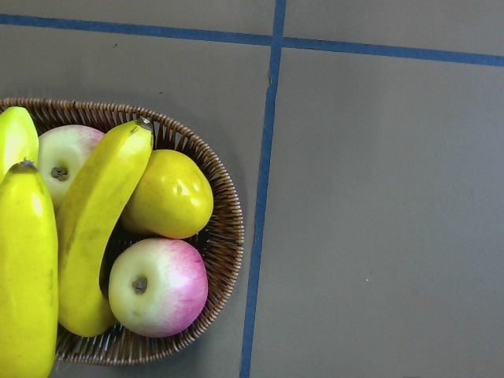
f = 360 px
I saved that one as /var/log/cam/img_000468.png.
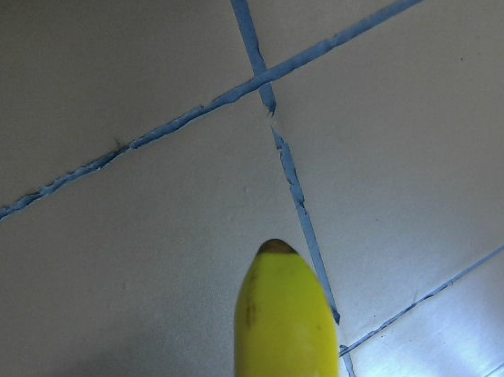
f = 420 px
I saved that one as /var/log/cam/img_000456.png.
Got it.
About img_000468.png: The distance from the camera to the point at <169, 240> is 308 millimetres.
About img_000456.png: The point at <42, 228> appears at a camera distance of 284 millimetres.
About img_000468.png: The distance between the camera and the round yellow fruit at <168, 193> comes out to 282 millimetres.
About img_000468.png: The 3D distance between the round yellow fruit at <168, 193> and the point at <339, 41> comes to 224 millimetres.
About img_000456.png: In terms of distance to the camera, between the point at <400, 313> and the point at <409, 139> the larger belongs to the point at <400, 313>.
